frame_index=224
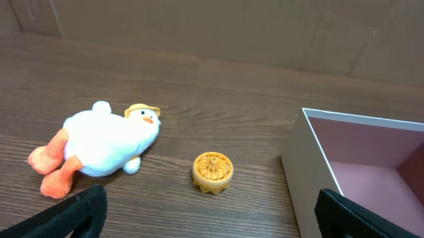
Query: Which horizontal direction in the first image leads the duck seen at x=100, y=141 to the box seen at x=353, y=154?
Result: right
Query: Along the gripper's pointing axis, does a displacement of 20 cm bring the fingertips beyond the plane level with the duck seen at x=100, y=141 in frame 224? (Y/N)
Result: Y.
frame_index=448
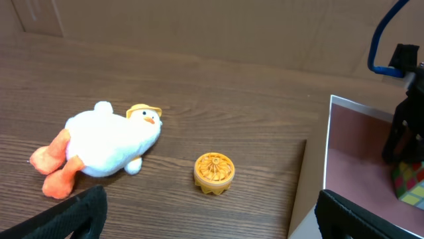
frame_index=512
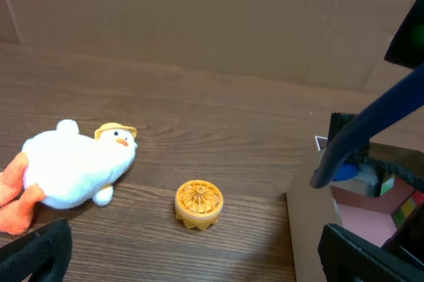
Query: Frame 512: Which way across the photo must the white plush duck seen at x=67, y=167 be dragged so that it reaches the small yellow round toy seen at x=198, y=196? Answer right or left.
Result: right
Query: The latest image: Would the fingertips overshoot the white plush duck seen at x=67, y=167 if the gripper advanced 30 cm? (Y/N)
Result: Y.
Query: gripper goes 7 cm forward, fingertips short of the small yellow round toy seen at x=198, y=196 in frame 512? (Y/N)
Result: Y.
